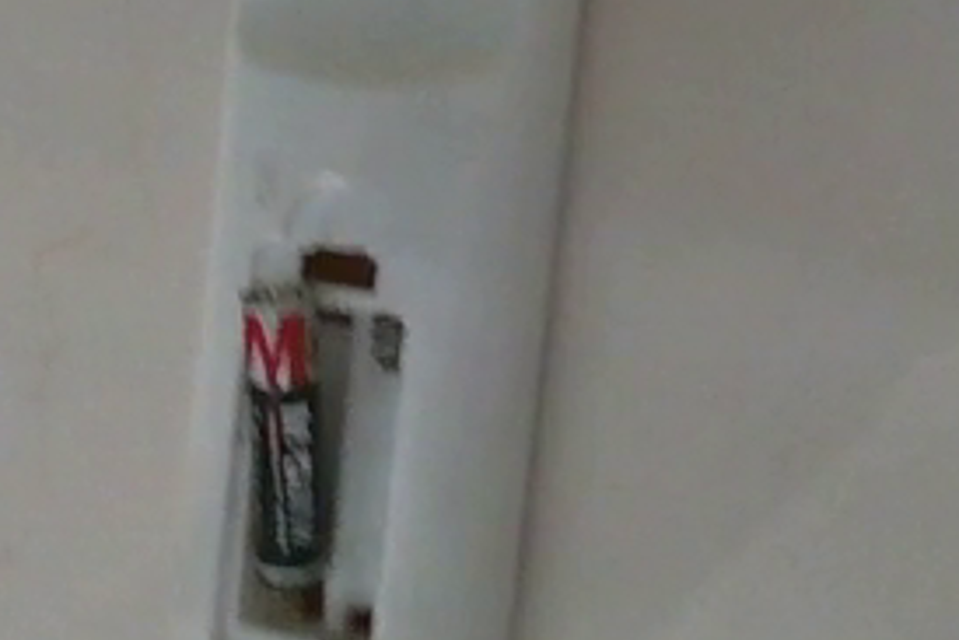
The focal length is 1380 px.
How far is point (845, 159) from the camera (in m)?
0.172
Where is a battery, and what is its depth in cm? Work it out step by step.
Position in the image: (281, 309)
Opposite edges: (279, 281), (292, 592)
Apparent span = sqrt((292 - 279)^2 + (592 - 281)^2) = 311 px
Real span ≈ 4.3 cm
Distance from the camera = focal length * real span / apparent span = 1380 * 4.3 / 311 = 19.1 cm
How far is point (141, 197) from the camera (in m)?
0.220
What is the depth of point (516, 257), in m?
0.182
